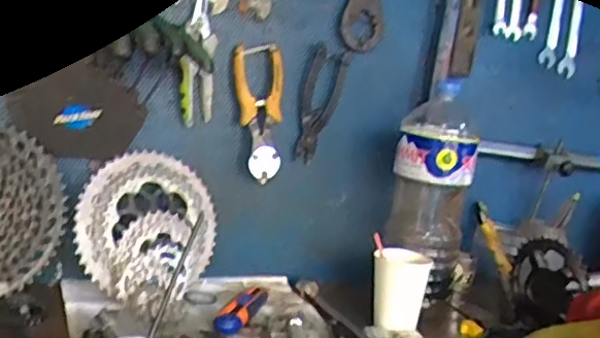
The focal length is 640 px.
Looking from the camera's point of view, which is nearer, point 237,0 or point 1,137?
point 1,137

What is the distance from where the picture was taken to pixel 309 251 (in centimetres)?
85.4

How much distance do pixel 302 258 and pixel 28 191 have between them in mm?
353

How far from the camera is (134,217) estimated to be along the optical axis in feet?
2.404

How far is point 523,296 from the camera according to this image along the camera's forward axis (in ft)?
2.708

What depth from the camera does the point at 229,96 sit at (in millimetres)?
791

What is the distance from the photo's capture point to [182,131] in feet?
2.585

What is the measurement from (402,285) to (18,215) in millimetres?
439

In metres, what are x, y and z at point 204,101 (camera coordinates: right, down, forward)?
(-0.117, -0.083, 0.781)

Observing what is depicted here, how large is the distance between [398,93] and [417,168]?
4.87 inches

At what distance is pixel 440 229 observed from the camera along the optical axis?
81.4cm

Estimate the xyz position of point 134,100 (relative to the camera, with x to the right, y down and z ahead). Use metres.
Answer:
(-0.186, -0.077, 0.717)

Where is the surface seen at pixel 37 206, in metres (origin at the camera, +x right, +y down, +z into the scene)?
(-0.282, 0.040, 0.686)

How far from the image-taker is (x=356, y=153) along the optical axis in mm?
844

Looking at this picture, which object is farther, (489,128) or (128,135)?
(489,128)

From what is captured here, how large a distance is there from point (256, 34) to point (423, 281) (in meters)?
0.366

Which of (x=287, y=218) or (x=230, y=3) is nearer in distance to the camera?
(x=230, y=3)

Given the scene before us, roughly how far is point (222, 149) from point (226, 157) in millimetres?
11

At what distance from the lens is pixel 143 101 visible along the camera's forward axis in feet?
2.414

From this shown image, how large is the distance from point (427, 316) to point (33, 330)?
46.6 centimetres

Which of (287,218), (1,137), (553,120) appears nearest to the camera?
(1,137)

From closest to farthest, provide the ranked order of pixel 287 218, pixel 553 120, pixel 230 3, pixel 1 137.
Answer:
pixel 1 137 < pixel 230 3 < pixel 287 218 < pixel 553 120

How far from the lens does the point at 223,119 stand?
2.619 feet
